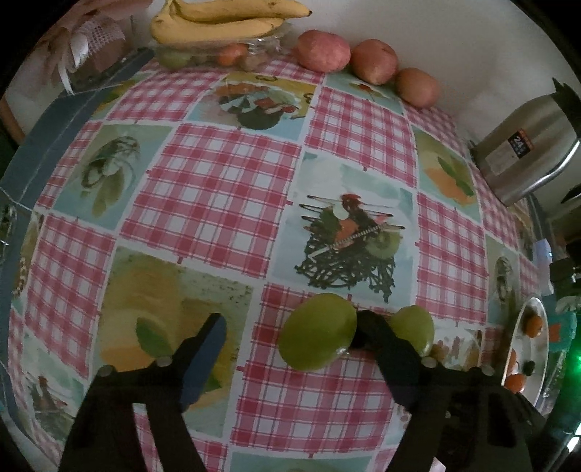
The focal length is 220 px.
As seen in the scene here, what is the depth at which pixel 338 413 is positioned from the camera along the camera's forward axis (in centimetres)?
13.3

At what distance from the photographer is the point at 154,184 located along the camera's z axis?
0.153 metres

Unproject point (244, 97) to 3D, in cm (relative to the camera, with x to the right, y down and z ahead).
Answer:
(-5.4, -17.2, 19.3)

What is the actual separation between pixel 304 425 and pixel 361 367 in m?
0.061

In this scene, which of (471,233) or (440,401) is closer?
(440,401)

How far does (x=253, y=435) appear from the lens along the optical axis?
0.118m

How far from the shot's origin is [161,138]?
16.5 cm

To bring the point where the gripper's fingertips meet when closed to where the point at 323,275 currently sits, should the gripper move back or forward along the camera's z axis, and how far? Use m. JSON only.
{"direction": "forward", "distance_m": 0.029}

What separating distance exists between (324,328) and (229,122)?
0.195 m

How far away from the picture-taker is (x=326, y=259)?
0.163m

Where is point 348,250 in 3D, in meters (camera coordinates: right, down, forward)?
(0.041, -0.004, 0.168)

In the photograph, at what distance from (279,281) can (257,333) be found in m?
0.039

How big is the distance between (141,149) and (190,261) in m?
0.130

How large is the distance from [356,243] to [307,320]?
81 millimetres

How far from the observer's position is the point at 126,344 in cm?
11.8

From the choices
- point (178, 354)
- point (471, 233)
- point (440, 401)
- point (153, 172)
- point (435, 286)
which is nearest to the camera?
point (440, 401)

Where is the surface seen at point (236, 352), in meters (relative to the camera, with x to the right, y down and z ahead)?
(-0.038, 0.064, 0.135)

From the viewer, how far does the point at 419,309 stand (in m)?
0.134

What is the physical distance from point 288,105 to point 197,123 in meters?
0.098

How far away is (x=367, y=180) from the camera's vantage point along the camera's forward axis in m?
0.191

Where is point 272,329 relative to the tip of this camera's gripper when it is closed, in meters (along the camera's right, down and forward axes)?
(-0.014, 0.015, 0.013)

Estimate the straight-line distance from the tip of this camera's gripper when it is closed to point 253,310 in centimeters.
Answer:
3.0

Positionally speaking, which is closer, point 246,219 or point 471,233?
point 246,219

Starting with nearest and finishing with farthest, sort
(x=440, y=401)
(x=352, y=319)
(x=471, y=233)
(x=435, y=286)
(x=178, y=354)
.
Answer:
(x=440, y=401) < (x=178, y=354) < (x=352, y=319) < (x=435, y=286) < (x=471, y=233)

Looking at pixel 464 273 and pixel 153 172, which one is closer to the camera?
pixel 153 172

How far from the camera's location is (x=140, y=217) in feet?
0.473

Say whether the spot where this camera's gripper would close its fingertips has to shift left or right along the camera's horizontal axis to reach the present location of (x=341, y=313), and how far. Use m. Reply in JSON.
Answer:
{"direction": "right", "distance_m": 0.027}
